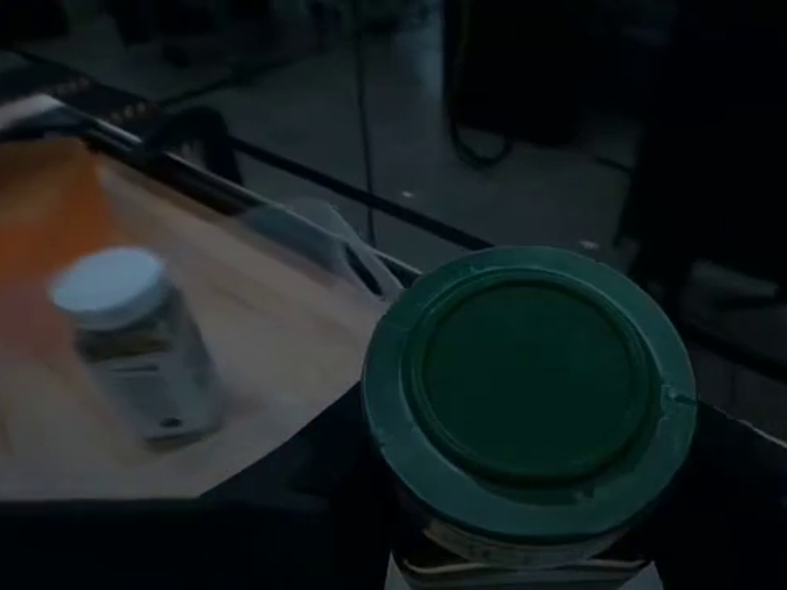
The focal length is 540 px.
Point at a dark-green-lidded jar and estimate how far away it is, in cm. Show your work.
Position in the image: (527, 376)
Edges: (394, 470), (676, 334)
Apparent span = sqrt((676 - 394)^2 + (470 - 334)^2) = 313 px
Physical span ≈ 4.1 cm
Distance = focal length * physical span / apparent span = 540 * 4.1 / 313 = 7.1 cm
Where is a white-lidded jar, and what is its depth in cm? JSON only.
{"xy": [138, 336], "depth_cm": 24.5}
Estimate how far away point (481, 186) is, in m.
2.12
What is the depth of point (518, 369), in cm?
6.7
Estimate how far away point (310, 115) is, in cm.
252.6
